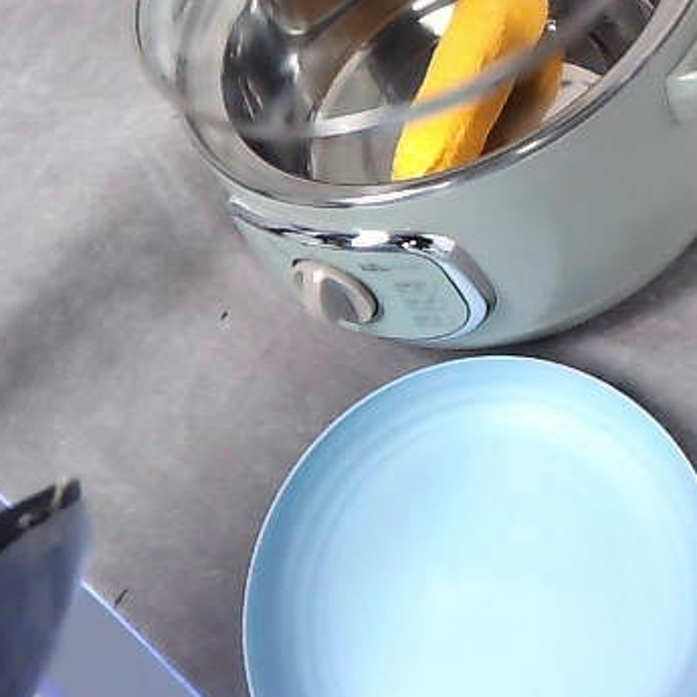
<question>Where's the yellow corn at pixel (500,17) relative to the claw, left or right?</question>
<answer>Right.</answer>
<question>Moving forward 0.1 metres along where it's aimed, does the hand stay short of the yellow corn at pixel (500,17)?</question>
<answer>Yes.</answer>
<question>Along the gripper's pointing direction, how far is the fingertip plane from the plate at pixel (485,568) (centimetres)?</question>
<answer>20.6 centimetres.</answer>
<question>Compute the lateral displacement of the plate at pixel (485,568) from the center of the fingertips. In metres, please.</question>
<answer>Right 0.032 metres.</answer>
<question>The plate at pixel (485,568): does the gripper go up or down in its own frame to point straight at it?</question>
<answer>Down.</answer>
